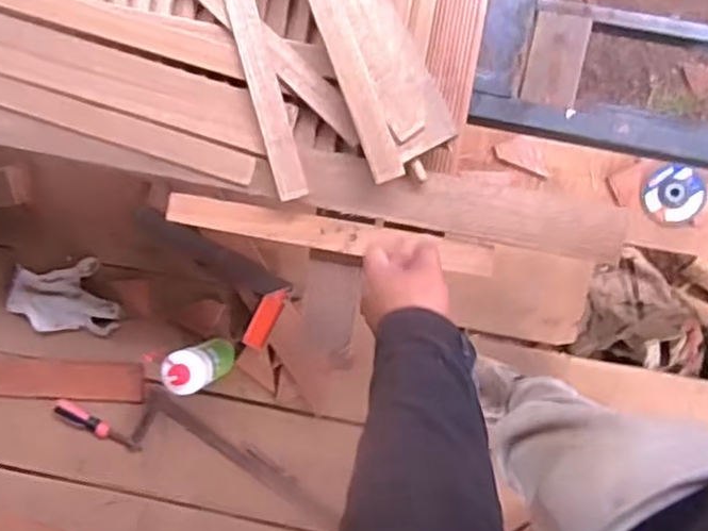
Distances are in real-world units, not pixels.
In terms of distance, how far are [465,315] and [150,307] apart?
1.778 ft

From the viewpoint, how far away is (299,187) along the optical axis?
2.542 ft

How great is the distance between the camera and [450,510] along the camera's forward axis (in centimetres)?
44.9

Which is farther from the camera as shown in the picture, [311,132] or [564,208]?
[564,208]

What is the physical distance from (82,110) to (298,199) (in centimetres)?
26.0

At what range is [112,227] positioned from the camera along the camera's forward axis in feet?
4.12

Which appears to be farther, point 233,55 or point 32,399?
point 32,399

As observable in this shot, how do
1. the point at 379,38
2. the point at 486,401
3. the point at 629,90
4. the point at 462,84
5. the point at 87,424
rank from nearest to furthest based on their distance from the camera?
the point at 379,38, the point at 462,84, the point at 486,401, the point at 87,424, the point at 629,90

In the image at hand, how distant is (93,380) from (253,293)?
321 mm

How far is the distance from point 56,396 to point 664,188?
42.60 inches

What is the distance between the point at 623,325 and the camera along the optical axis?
67.90 inches

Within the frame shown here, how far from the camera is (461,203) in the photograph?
793mm

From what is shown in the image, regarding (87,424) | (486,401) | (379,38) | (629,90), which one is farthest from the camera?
(629,90)

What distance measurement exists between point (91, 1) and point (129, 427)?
2.470 feet

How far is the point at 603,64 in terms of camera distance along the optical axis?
184.4cm

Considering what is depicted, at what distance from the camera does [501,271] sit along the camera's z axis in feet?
4.06

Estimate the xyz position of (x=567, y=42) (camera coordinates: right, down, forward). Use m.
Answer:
(0.351, -0.367, 1.212)

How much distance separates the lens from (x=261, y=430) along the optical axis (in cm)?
127.0

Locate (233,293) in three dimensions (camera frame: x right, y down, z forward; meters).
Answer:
(-0.206, 0.047, 1.265)

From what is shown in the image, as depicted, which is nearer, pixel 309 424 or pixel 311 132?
pixel 311 132

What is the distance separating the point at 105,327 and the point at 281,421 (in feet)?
1.13

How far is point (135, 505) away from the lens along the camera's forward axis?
1289mm

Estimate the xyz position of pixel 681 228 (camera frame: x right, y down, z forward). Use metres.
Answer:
(0.528, -0.060, 1.183)
